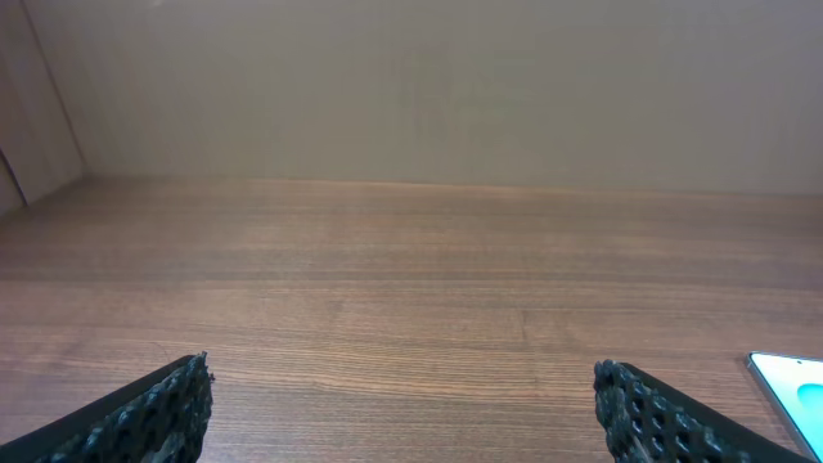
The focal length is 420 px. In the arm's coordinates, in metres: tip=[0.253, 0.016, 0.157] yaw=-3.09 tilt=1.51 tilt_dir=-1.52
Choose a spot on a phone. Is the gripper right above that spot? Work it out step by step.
Phone: at (787, 374)
Going straight down, the gripper lands: below the picture
Offset right in the picture ≈ 0.281 m
Offset up in the picture ≈ 0.151 m
Picture right, in the arm's axes = (cos(yaw), sin(yaw)) = (cos(-3.09), sin(-3.09)) = (-0.999, -0.052)
Picture up, in the arm's axes = (-sin(yaw), cos(yaw)) = (0.052, -0.999)
Move = offset right · picture right + offset up · picture up = 0.281 · (-0.999, -0.052) + 0.151 · (0.052, -0.999) = (-0.273, -0.165) m
Target = tip + move = (0.253, 0.016) + (-0.273, -0.165) = (-0.020, -0.149) m
Distance to move = √((-0.273)² + (-0.165)²) = 0.319 m
Lined up (within 0.02 m)? 0.319 ≥ 0.02, so no
